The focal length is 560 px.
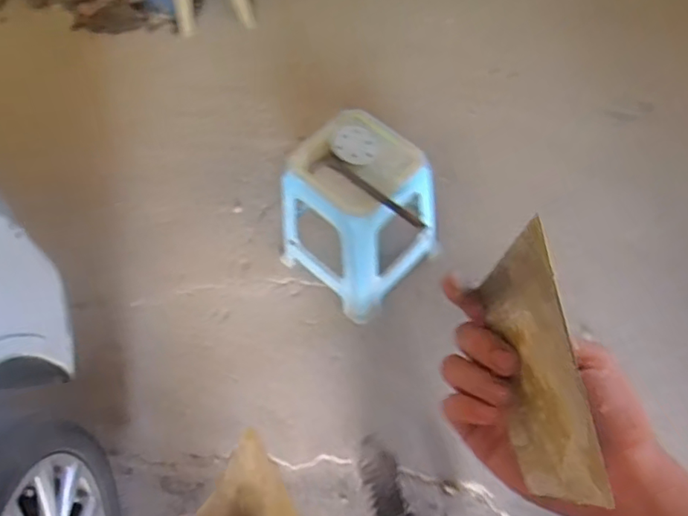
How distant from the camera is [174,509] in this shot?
4.952 feet

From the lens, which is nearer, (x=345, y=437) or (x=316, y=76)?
(x=345, y=437)

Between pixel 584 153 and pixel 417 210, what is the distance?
983 mm

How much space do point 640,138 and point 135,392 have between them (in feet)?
6.429

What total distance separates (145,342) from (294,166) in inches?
29.29

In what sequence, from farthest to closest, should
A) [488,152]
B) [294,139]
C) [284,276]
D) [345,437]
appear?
1. [488,152]
2. [294,139]
3. [284,276]
4. [345,437]

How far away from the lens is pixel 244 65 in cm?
233.6

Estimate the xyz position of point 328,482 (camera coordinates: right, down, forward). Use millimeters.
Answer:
(-42, 605, 1507)

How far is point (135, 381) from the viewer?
163.9cm

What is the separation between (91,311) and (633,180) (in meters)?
1.977

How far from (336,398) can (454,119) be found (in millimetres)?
1300

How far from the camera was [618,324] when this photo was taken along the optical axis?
197.1 centimetres

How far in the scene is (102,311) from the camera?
5.740 feet

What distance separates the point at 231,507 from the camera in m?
0.265

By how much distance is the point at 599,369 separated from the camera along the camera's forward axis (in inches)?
12.32

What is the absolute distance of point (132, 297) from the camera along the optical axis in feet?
5.864

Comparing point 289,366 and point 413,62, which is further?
point 413,62

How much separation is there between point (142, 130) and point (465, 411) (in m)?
2.127

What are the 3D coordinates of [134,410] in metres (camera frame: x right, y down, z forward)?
(-0.597, 0.434, 1.600)

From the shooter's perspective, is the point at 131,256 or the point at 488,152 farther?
the point at 488,152

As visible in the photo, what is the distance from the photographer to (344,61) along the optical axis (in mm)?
2291

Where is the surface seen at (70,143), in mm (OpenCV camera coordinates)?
(-1044, -438, 2136)

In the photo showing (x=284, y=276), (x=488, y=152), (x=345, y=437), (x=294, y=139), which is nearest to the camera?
(x=345, y=437)
